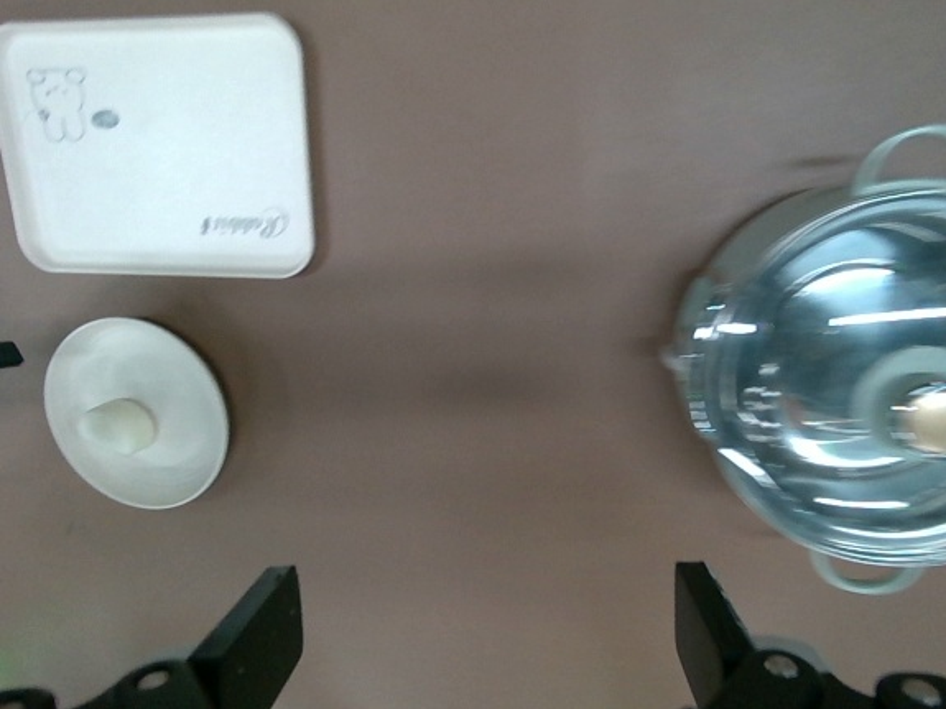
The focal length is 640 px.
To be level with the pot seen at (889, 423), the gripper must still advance 19 cm.
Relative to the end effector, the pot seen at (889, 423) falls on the right.
